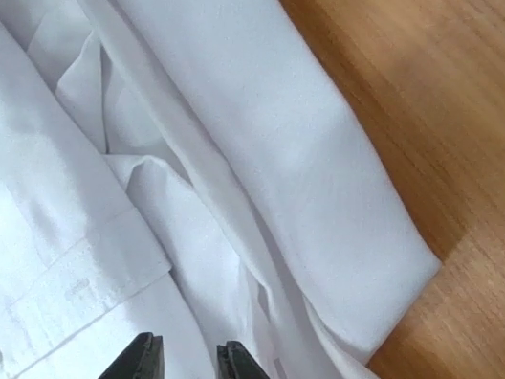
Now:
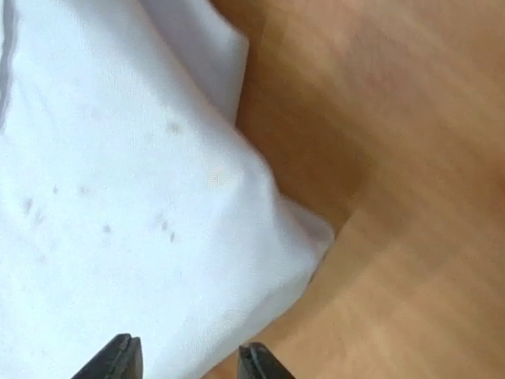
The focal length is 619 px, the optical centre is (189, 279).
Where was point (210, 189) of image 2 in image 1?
hidden
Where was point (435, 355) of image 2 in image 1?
out of view
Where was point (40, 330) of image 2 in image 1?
out of view
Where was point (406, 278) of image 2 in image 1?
out of view
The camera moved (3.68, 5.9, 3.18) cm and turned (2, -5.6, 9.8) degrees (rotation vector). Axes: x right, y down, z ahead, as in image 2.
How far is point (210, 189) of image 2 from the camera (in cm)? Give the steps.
Same point in image 1: hidden, so can't triangulate
Depth by eye ≈ 17.7 cm
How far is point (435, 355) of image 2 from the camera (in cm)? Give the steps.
Same point in image 1: out of view, so can't triangulate
Depth by eye ≈ 19.6 cm
